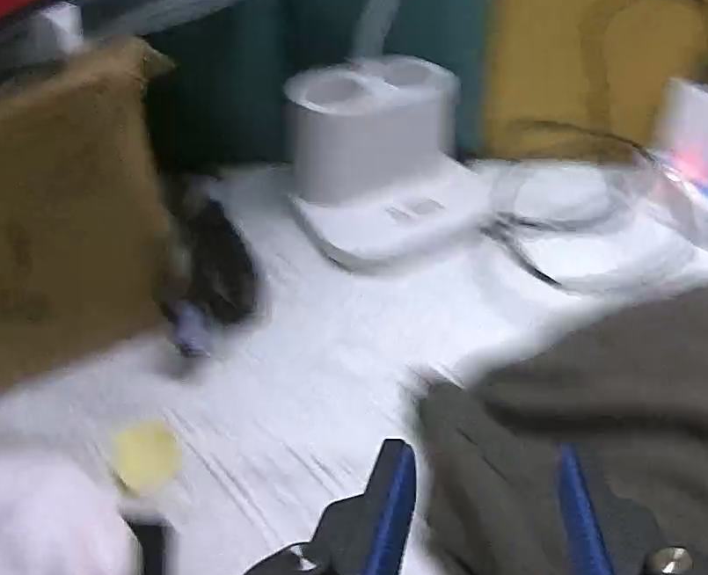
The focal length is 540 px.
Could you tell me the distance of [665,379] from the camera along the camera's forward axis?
190mm

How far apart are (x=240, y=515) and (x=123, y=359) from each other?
0.332 feet

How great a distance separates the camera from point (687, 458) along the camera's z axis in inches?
6.50

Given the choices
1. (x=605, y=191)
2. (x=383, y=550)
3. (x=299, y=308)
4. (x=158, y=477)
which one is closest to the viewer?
(x=383, y=550)

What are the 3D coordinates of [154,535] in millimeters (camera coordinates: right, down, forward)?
(-80, 89, 178)

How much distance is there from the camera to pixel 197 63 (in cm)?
28.3

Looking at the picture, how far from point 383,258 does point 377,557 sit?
0.203 meters

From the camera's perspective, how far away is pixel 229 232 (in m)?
0.273

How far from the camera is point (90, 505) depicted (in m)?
0.159

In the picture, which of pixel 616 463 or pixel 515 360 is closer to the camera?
pixel 616 463

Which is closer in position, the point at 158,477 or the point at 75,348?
the point at 158,477

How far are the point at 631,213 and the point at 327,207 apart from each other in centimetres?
18.7

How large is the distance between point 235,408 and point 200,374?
0.026 metres

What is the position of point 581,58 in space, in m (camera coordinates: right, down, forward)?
(0.130, -0.142, 0.285)

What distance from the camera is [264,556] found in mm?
176

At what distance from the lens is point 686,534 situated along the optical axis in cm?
14.4

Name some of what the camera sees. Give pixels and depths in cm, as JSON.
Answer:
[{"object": "white textured cloth", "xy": [334, 355], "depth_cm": 24.0}]

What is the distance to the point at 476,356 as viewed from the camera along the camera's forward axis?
9.24 inches
